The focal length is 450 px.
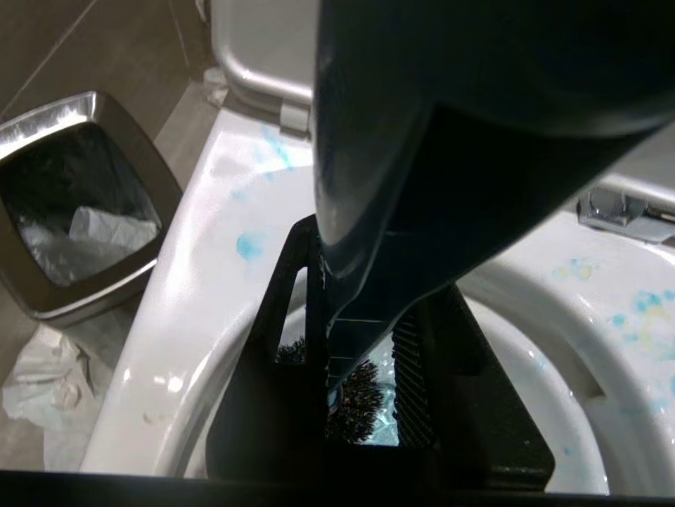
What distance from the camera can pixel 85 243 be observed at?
0.46m

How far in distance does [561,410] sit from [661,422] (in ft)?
0.25

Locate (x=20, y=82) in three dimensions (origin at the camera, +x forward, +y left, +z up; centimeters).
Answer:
(48.9, 36.1, 19.4)

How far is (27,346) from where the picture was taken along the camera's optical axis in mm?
622

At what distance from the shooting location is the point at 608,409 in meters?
0.31

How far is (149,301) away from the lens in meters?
0.26

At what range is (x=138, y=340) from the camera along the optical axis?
0.838 feet

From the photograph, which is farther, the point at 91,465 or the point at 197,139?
the point at 197,139

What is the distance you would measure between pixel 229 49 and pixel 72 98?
27.7 centimetres

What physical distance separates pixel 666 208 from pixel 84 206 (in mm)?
591

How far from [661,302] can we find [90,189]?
1.937 feet

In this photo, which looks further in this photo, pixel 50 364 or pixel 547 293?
pixel 50 364

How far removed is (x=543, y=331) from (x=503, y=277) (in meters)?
0.06

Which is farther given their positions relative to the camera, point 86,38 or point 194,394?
point 86,38

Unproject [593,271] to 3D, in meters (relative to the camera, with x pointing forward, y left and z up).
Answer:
(0.304, -0.168, -0.012)

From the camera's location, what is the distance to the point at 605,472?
32.0 centimetres

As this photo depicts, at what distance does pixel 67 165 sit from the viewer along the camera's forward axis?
50.3 centimetres

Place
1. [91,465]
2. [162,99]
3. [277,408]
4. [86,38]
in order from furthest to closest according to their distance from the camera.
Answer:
[162,99] > [86,38] > [91,465] > [277,408]

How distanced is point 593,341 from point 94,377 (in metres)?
0.61

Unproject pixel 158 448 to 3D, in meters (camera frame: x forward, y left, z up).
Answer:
(0.234, 0.095, -0.104)

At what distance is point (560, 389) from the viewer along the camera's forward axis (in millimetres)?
345

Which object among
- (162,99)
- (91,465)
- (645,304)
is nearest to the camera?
(91,465)

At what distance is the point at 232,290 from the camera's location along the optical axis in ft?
0.90
